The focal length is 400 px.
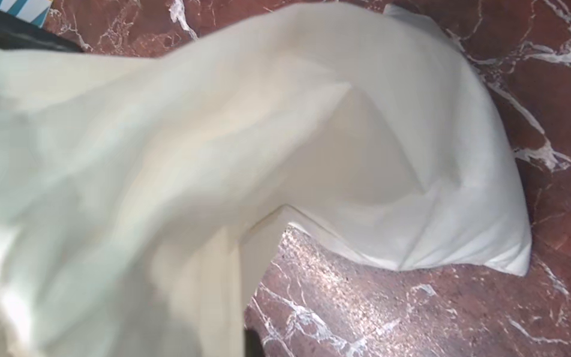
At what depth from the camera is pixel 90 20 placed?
483mm

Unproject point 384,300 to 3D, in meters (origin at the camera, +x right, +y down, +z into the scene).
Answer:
(0.073, 0.085, 0.341)

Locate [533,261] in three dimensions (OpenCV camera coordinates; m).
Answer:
(0.158, 0.047, 0.298)

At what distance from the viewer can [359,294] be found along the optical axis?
0.349m

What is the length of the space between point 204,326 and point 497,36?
0.292m

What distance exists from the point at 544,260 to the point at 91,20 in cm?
51.6

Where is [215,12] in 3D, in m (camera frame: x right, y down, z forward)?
(-0.073, -0.160, 0.394)

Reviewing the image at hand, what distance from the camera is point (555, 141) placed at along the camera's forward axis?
0.286 meters

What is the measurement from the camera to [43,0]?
577 millimetres

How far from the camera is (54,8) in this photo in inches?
20.32

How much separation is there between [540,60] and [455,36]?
0.053 m

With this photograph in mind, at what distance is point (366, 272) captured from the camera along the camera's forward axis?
0.345m

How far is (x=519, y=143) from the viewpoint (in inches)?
11.58

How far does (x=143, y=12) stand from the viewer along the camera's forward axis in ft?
1.442

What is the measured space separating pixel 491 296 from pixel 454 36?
0.170m

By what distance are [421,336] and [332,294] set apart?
0.069 m

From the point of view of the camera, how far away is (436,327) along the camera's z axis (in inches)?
12.84

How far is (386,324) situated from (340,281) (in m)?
0.043
